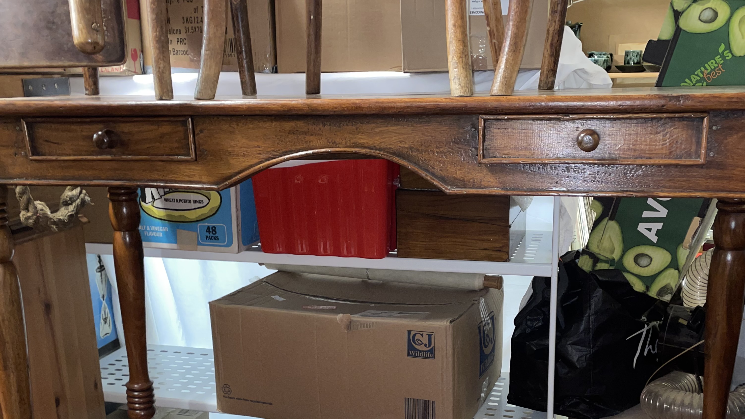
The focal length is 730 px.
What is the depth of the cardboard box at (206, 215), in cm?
184.1
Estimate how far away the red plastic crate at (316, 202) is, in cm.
171.6
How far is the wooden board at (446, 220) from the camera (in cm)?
164.0
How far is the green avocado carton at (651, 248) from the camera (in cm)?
181.2
